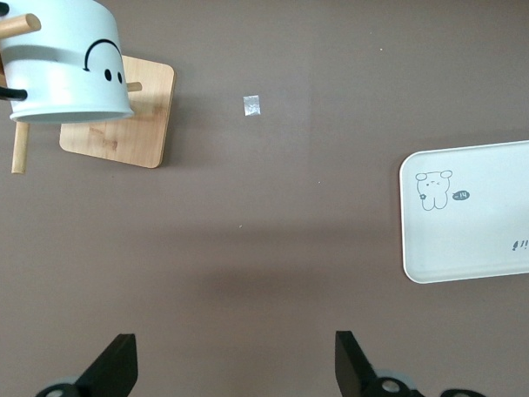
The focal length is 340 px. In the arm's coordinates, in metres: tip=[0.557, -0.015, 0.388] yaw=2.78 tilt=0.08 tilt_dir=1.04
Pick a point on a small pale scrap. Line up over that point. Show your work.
Small pale scrap: pixel (251, 102)
Where the gripper would land: (256, 210)
Gap right in the image ≈ -0.004 m
Gap up in the image ≈ 0.171 m
Image right, in the arm's axes = (cos(yaw), sin(yaw)) = (cos(2.78), sin(2.78)) = (-0.935, 0.354)
Image up, in the arm's axes = (-sin(yaw), cos(yaw)) = (-0.354, -0.935)
Move = gap right · image right + gap up · image up = -0.004 · (-0.935, 0.354) + 0.171 · (-0.354, -0.935) = (-0.057, -0.161) m
New position = tip + move = (0.557, -0.015) + (-0.057, -0.161) = (0.500, -0.176) m
Length of the move = √((-0.057)² + (-0.161)²) = 0.171 m
Already lined up (within 0.02 m)? 0.171 ≥ 0.02, so no
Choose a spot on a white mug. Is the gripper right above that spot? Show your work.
White mug: pixel (63, 67)
Where the gripper would land: (256, 210)
Gap right in the image ≈ -0.131 m
Gap up in the image ≈ 0.155 m
Image right, in the arm's axes = (cos(yaw), sin(yaw)) = (cos(2.78), sin(2.78)) = (-0.935, 0.354)
Image up, in the arm's axes = (-sin(yaw), cos(yaw)) = (-0.354, -0.935)
Move = gap right · image right + gap up · image up = -0.131 · (-0.935, 0.354) + 0.155 · (-0.354, -0.935) = (0.068, -0.191) m
New position = tip + move = (0.557, -0.015) + (0.068, -0.191) = (0.625, -0.206) m
Length of the move = √(0.068² + (-0.191)²) = 0.203 m
Lined up (within 0.02 m)? 0.203 ≥ 0.02, so no
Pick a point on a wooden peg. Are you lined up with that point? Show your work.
Wooden peg: pixel (22, 130)
Where the gripper would land: (256, 210)
Gap right in the image ≈ -0.200 m
Gap up in the image ≈ 0.114 m
Image right, in the arm's axes = (cos(yaw), sin(yaw)) = (cos(2.78), sin(2.78)) = (-0.935, 0.354)
Image up, in the arm's axes = (-sin(yaw), cos(yaw)) = (-0.354, -0.935)
Move = gap right · image right + gap up · image up = -0.200 · (-0.935, 0.354) + 0.114 · (-0.354, -0.935) = (0.147, -0.177) m
New position = tip + move = (0.557, -0.015) + (0.147, -0.177) = (0.704, -0.192) m
Length of the move = √(0.147² + (-0.177)²) = 0.230 m
Lined up (within 0.02 m)? 0.230 ≥ 0.02, so no
